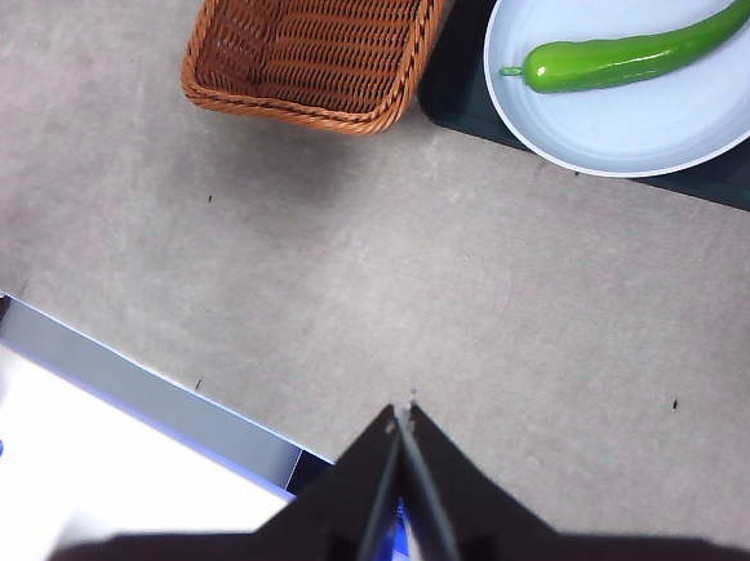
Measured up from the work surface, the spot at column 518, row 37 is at 2.0 cm.
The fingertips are 27.4 cm off the work surface.
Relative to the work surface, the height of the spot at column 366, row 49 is 1.7 cm.
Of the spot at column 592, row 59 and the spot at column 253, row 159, the spot at column 592, row 59 is higher.
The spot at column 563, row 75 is 3.3 cm above the work surface.
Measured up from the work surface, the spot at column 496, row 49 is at 2.6 cm.
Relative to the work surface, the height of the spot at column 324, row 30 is 1.6 cm.
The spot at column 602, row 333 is 0.0 cm above the work surface.
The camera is 39.5 cm above the work surface.
